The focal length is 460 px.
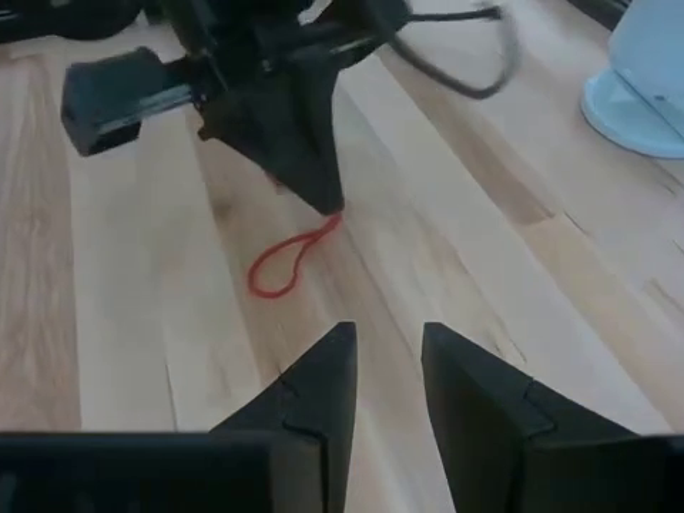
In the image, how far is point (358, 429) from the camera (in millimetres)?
220

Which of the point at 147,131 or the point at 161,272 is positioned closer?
the point at 161,272

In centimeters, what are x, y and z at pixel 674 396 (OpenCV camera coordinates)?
(16.6, 7.0, 22.7)

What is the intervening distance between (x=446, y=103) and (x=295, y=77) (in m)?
0.188

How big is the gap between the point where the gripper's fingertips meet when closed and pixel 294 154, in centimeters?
15.2

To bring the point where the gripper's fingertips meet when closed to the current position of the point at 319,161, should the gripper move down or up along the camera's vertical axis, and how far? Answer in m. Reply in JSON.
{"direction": "up", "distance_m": 0.070}

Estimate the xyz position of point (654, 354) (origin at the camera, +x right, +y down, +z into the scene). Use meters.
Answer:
(0.165, 0.052, 0.241)

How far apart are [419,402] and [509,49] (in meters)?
0.347

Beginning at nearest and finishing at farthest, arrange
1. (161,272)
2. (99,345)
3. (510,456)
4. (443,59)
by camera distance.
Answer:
(510,456) → (99,345) → (161,272) → (443,59)

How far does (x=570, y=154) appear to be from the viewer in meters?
0.336

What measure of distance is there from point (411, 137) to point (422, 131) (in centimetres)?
1.1

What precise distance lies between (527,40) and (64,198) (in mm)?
414

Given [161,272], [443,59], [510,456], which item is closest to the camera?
[510,456]

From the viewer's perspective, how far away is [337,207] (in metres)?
0.255

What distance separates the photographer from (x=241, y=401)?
23.0 cm

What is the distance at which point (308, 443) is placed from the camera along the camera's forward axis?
0.159 ft

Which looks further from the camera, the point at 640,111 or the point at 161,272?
the point at 640,111

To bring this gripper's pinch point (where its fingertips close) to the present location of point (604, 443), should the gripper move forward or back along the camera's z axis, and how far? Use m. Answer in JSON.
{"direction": "back", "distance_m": 0.065}

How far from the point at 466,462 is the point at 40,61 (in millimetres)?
501

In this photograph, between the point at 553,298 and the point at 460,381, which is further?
the point at 553,298

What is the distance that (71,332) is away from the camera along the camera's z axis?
254 millimetres

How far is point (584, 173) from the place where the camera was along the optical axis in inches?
12.74

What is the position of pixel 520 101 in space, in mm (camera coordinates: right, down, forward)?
(146, -126, 375)

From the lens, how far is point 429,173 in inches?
12.83

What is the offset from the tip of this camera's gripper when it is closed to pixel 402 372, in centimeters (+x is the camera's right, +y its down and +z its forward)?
(1.9, 4.0, 12.8)

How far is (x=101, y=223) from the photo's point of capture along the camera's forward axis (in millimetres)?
302

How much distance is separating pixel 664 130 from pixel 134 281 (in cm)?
37.6
